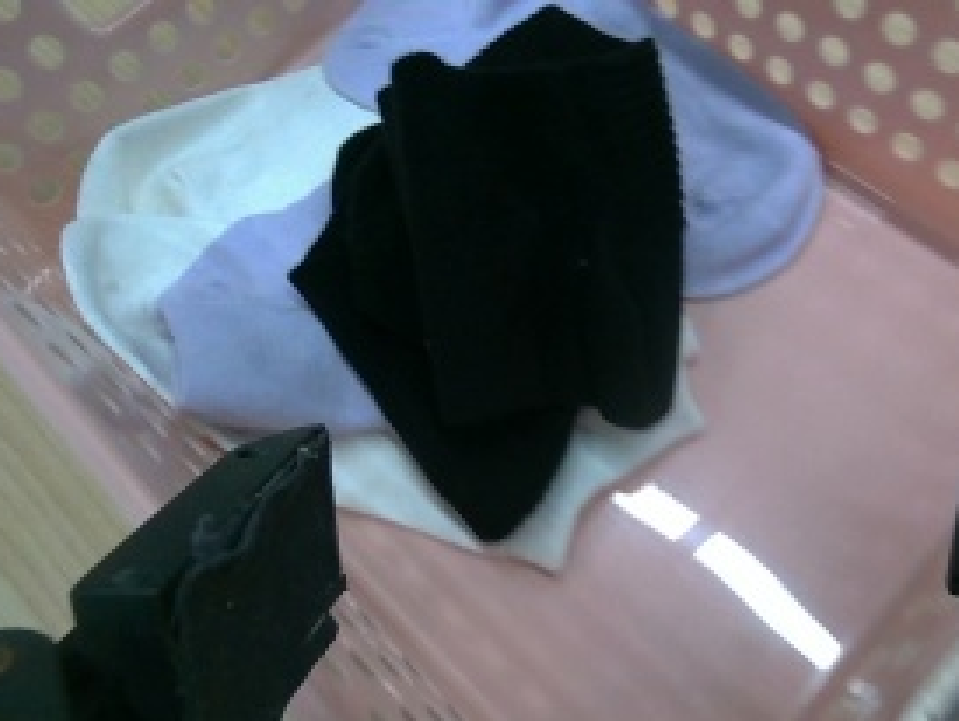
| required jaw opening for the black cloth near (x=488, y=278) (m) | 0.103 |
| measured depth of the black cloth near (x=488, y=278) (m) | 0.192 |
